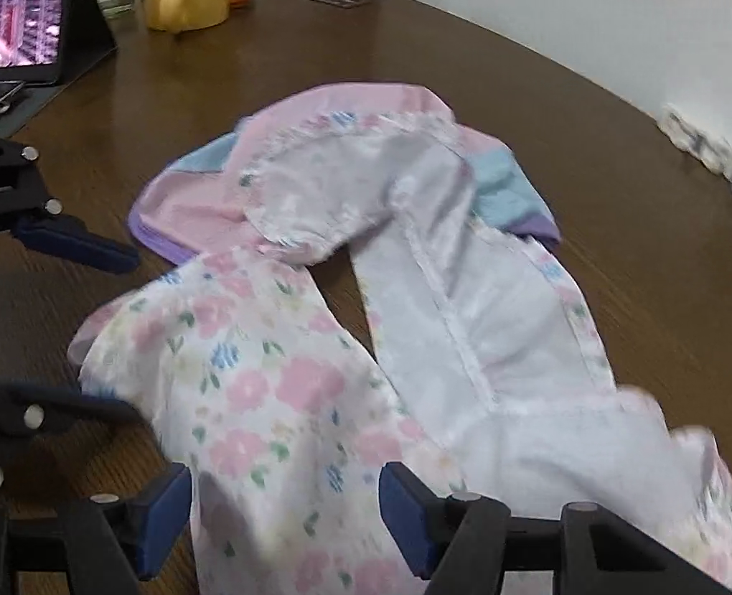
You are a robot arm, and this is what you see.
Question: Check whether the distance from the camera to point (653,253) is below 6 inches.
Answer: nope

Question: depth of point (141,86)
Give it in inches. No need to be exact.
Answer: approximately 16 inches

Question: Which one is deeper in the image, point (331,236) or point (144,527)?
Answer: point (331,236)

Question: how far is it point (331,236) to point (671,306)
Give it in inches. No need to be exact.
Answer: approximately 9 inches

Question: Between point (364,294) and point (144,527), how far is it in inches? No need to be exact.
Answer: approximately 7 inches

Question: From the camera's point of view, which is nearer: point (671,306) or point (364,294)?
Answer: point (364,294)

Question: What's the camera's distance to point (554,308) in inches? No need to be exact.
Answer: approximately 9 inches

